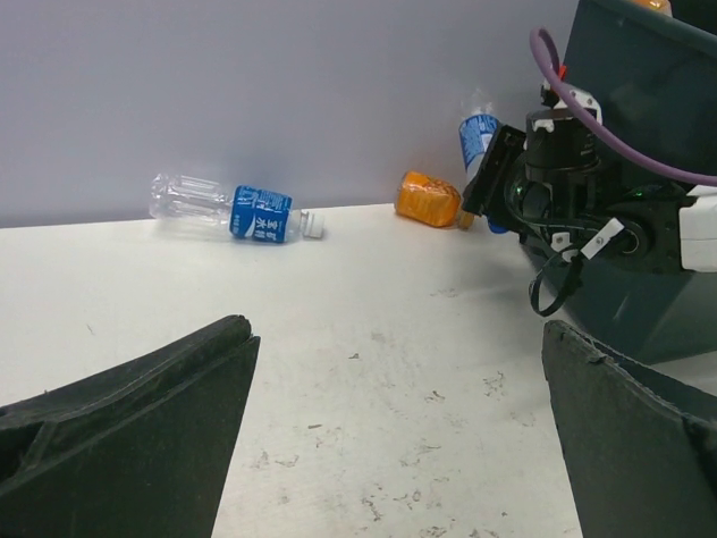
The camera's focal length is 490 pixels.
Could you tell me the width of the blue-labelled bottle near (x=250, y=211) in mm? Answer in JSON. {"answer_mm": 62}
What is the real-world size of the blue-labelled bottle near (x=250, y=211) at its longest in mm? Answer in JSON. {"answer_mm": 213}
What's the z-distance of the orange bottle near (x=430, y=200) from the camera in mm? Answer in JSON. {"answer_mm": 701}
For the orange bottle near (x=430, y=200), is its width over 90 millimeters? Answer in JSON. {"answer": false}
